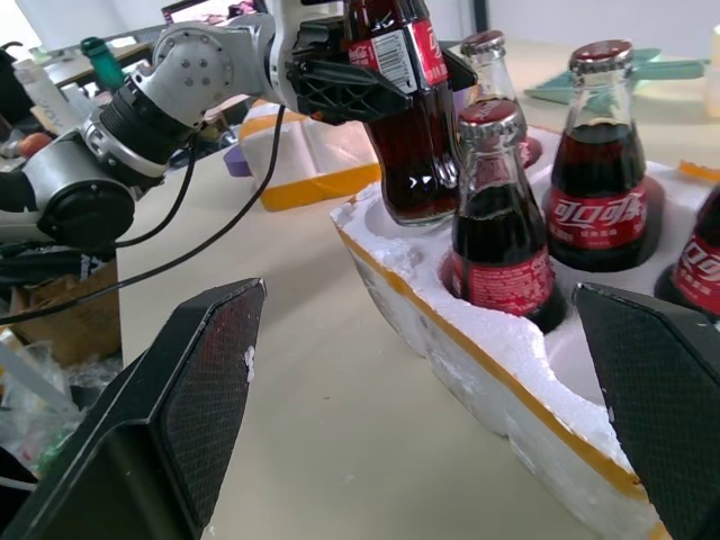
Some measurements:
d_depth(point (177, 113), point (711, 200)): 5 inches
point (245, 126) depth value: 21 inches
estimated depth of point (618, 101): 8 inches
